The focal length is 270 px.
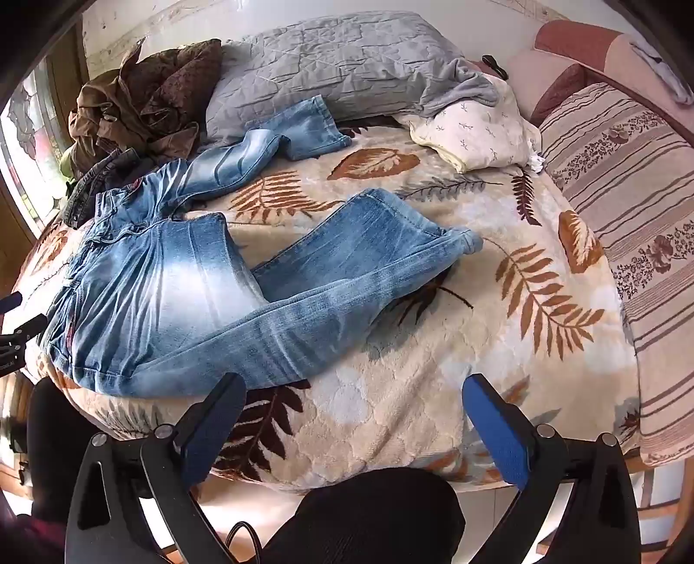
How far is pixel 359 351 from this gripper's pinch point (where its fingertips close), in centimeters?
8.0

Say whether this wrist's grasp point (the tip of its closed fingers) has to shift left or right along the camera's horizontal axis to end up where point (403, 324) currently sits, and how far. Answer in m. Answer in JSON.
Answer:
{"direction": "right", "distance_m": 0.043}

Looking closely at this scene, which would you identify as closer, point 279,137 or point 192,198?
point 192,198

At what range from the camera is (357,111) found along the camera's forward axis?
464 millimetres

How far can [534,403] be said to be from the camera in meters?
0.184

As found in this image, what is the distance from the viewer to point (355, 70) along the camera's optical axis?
1.259ft

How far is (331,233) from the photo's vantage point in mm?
272

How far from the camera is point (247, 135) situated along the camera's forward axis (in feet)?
1.461

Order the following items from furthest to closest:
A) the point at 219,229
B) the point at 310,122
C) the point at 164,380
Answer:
the point at 310,122, the point at 219,229, the point at 164,380

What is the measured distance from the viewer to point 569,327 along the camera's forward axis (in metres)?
0.218

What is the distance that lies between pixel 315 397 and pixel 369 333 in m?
0.068

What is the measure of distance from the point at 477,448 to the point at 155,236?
427 mm

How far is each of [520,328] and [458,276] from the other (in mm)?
85

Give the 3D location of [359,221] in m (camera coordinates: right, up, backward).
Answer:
(0.008, 0.079, -0.274)

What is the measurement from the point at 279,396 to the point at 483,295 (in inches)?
8.30

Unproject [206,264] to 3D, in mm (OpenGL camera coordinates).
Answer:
(-136, 30, -223)

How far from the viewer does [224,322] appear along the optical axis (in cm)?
20.8

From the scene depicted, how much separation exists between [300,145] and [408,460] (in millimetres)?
505

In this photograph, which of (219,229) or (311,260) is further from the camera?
(311,260)

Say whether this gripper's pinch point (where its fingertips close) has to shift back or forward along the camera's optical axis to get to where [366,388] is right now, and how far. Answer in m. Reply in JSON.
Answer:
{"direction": "forward", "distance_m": 0.065}

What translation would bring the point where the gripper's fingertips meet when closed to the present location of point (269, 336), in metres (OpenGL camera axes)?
(-0.057, 0.010, -0.044)

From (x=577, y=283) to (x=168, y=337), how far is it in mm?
477

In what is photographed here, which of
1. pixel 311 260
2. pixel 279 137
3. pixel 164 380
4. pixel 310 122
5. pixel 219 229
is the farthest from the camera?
pixel 310 122

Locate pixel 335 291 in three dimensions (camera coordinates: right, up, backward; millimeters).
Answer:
(-11, 3, -178)

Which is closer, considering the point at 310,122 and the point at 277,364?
the point at 277,364

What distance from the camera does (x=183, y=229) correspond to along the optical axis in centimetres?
24.3

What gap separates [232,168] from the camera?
0.380 metres
